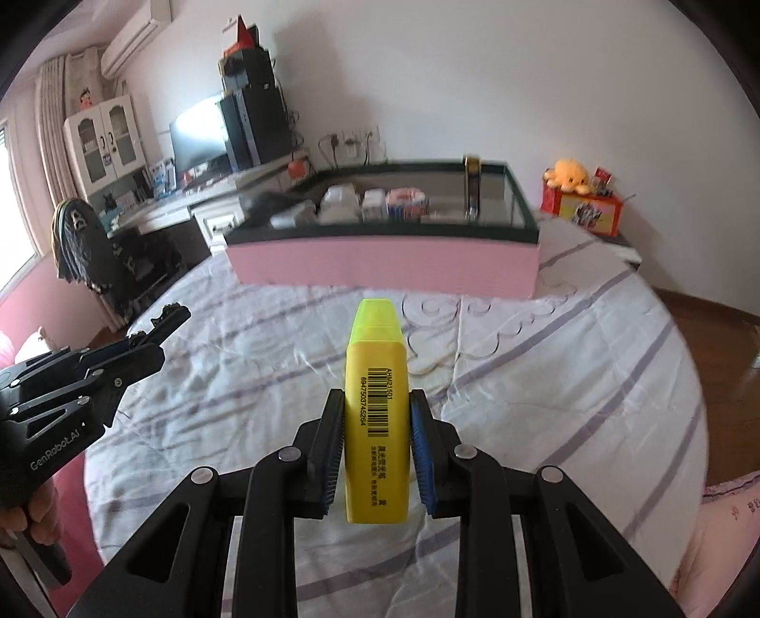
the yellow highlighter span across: 2.4 cm
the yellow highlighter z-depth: 9.8 cm
